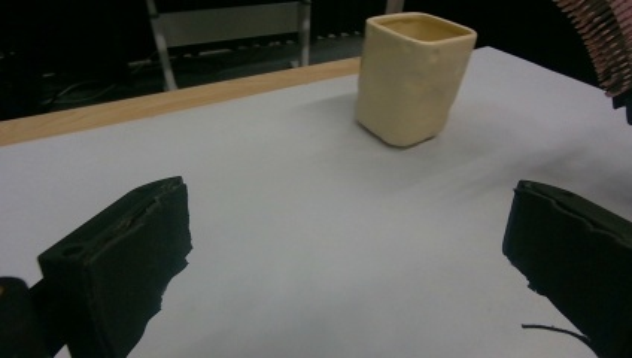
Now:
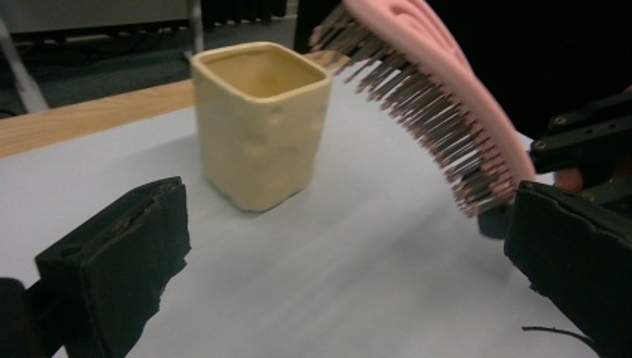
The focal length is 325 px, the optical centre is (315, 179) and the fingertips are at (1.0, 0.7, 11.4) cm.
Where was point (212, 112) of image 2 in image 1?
[378, 61]
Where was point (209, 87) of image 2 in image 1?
[380, 39]
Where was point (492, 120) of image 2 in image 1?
out of view
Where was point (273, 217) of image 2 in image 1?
[414, 153]
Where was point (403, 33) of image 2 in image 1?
out of view
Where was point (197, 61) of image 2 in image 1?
[373, 22]
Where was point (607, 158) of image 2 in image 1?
out of view
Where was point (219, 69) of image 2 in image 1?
[390, 27]
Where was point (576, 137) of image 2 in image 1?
out of view
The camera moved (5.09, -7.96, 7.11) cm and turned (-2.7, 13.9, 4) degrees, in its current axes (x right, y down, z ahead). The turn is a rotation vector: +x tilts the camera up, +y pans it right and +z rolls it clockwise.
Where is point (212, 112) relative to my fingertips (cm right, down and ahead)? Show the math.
Match in image 1: (378, 61)
Lens distortion: small
Without the rotation = (378, 61) rotated by (2.7, -13.9, -4) degrees = (290, 44)
Shift in x = 290 - 212 = 78 px
Pixels from centre = 290 - 315 = -25 px
Depth = (focal length × move right - pixels from centre × move ahead) / shift = (325 × 5.09 - (-25) × 7.11) / 78 = (1654.25 - (-177.75)) / 78 = 1832 / 78 = 23.5 cm
Right of the camera = (x - centre x) × depth / focal length = (212 - 315) × 23.5 / 325 = -7.4 cm
Down from the camera = (y - centre y) × depth / focal length = (112 - 179) × 23.5 / 325 = -4.8 cm
From the fingertips = (right, down, depth) - fingertips = (-7.4, -4.8, 23.5) - (1.0, 0.7, 11.4) = (-8.4, -5.5, 12.1) cm
Between the fingers? no
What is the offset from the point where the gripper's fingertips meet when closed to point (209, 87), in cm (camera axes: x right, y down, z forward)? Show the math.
Match in image 1: (380, 39)
Lens distortion: small
Without the rotation = (380, 39) rotated by (2.7, -13.9, -4) degrees = (290, 21)
Shift in x = 290 - 209 = 81 px
Pixels from centre = 290 - 315 = -25 px
Depth = (focal length × move right - pixels from centre × move ahead) / shift = (325 × 5.09 - (-25) × 7.11) / 81 = (1654.25 - (-177.75)) / 81 = 1832 / 81 = 22.6 cm
Right of the camera ≈ -7.5 cm
Down from the camera ≈ -6.5 cm
From the fingertips = (right, down, depth) - fingertips = (-7.5, -6.5, 22.6) - (1.0, 0.7, 11.4) = (-8.5, -7.2, 11.2) cm
Between the fingers? no
